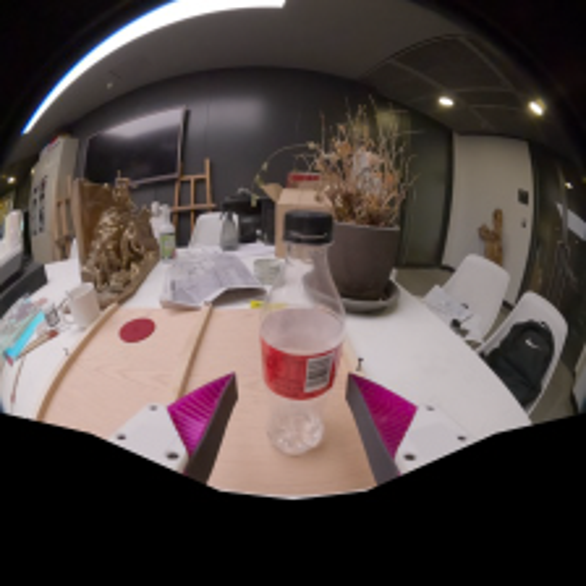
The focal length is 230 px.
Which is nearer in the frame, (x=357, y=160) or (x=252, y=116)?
(x=357, y=160)

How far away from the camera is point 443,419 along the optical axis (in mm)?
76

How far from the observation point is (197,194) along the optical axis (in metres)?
2.161

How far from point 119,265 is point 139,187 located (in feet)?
7.155

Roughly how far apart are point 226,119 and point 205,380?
2.608 m

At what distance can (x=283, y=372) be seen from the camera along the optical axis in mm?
152

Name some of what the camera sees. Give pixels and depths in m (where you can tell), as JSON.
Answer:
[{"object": "white cup", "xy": [77, 304]}, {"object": "dark pot", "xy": [362, 255], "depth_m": 0.475}, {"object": "clear plastic water bottle", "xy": [302, 336]}, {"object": "red disc", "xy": [137, 330], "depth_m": 0.389}, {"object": "wooden table", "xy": [145, 380], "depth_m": 0.280}]

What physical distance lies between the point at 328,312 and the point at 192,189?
2.493m

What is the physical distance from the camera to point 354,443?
0.222 m

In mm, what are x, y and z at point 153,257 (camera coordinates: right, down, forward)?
(-539, -130, 745)

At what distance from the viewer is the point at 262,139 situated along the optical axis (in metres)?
2.051

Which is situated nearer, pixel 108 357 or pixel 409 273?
pixel 108 357

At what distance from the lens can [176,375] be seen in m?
0.288

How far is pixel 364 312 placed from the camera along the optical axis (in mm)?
521

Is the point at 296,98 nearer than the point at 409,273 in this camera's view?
Yes

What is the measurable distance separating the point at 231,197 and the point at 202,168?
647mm

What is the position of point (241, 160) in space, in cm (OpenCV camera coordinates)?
(-56.0, -139.8, 211.0)

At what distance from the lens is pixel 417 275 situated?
3089 millimetres
